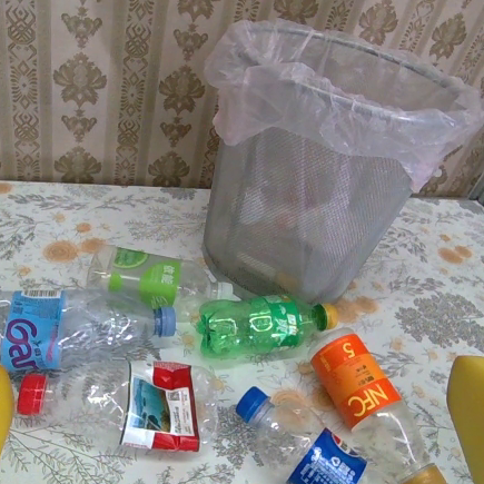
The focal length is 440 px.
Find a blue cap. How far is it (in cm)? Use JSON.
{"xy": [255, 397], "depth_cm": 39.0}
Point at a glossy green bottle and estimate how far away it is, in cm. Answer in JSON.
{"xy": [263, 325], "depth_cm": 45.0}
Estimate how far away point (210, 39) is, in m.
0.595
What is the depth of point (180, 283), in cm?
47.2
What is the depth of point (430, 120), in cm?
36.2
